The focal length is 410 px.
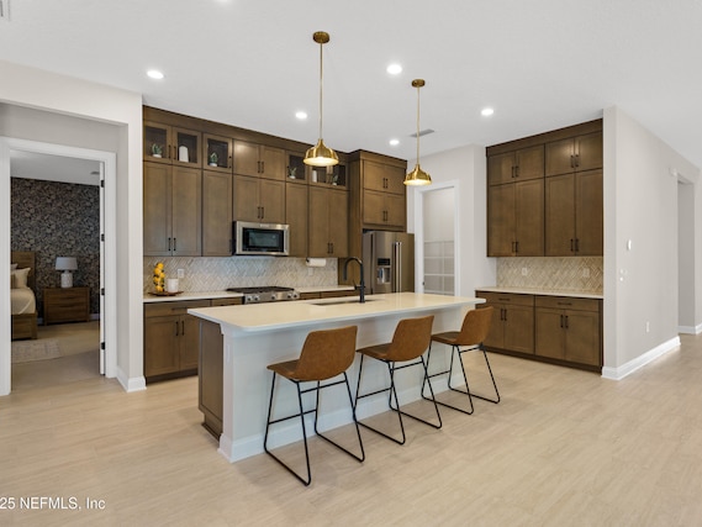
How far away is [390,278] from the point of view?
20.3 ft

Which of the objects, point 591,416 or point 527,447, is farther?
point 591,416

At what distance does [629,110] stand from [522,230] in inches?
70.8

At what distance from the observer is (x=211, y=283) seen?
528cm

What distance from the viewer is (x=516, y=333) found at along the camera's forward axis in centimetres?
528

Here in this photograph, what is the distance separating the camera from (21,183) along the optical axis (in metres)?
8.14

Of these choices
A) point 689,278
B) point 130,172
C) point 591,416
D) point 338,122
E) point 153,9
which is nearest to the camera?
point 153,9

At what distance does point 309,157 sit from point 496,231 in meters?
3.55

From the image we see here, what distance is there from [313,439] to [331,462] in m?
0.37

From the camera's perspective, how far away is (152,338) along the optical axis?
4218 mm

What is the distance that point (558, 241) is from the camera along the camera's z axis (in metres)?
5.11

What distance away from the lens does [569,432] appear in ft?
9.93

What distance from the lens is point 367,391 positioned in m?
3.41

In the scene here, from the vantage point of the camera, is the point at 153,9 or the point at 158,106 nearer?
the point at 153,9

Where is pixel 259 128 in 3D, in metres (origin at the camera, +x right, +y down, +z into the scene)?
(-1.13, -1.67, 5.15)

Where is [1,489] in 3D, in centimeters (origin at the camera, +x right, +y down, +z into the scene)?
(-196, 127, 238)

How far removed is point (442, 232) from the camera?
697cm

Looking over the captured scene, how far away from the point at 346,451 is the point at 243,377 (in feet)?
2.77

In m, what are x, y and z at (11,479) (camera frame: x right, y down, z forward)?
(-1.99, 1.27, 2.48)

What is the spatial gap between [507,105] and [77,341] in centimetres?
689

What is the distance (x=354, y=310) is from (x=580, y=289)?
144 inches

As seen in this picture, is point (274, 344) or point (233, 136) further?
point (233, 136)

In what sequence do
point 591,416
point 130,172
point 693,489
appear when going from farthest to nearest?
1. point 130,172
2. point 591,416
3. point 693,489
